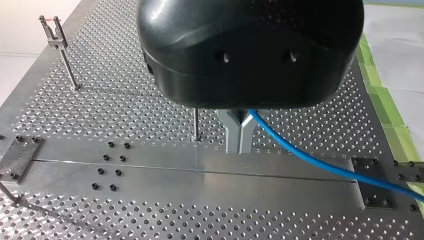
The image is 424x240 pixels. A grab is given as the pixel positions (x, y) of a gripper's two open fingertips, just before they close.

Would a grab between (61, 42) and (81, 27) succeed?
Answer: No

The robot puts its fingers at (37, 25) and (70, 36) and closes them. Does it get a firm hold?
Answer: Yes

